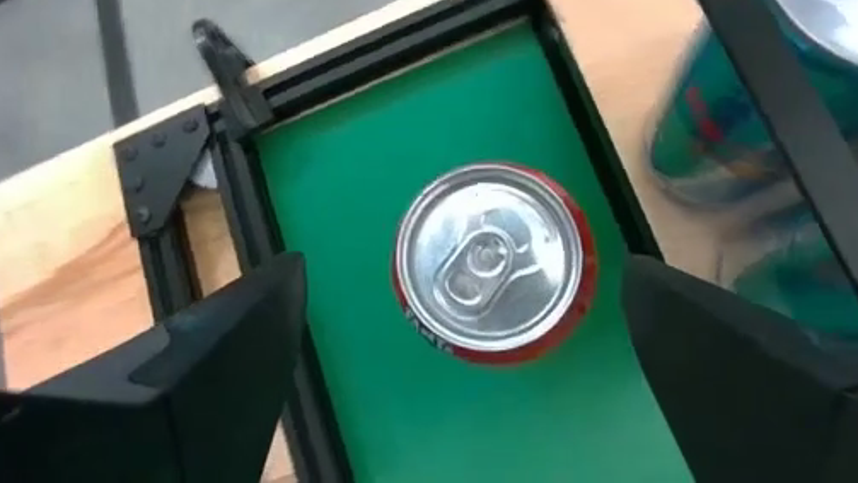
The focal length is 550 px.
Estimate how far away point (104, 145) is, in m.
0.321
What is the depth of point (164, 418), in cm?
5.7
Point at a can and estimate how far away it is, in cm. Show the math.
Location: (495, 244)
Edge pixels: (394, 262), (596, 262)
Apparent span = 596 - 394 = 202 px
Actual span ≈ 6.0 cm
Depth = focal length × actual span / apparent span = 550 × 6.0 / 202 = 16.3 cm
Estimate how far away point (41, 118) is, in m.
1.342
